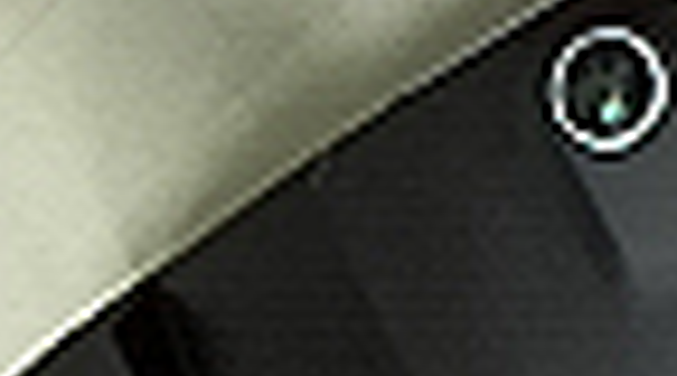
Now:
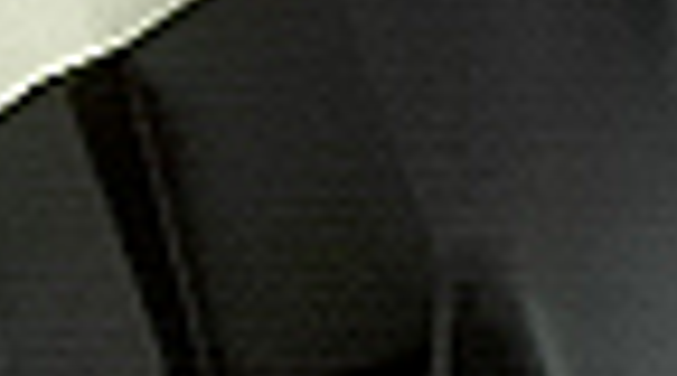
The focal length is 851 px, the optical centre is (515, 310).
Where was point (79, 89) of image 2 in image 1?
[122, 323]
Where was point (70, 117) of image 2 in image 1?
[116, 350]
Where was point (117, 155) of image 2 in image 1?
out of view
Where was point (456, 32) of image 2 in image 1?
[441, 271]
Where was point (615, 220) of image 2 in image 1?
out of view
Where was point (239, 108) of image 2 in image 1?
[261, 326]
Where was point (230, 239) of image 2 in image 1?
out of view
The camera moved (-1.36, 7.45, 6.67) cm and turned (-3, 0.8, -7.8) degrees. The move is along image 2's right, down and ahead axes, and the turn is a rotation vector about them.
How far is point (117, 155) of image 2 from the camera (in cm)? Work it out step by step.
In image 1: out of view, so can't triangulate
Estimated depth ≈ 50.0 cm
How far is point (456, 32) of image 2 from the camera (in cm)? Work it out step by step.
In image 1: (441, 271)
Lens distortion: small
With the camera's turn undone = (441, 271) rotated by (3, -0.8, 7.8) degrees = (438, 216)
Parallax in y = 216 - 32 = 184 px
Pixels from centre = 216 - 310 = -94 px
Depth = (focal length · move down - pixels from centre · move ahead) / parallax = (851 · 7.45 - (-94) · 6.67) / 184 = (6339.95 - (-626.98)) / 184 = 6966.93 / 184 = 37.9 cm
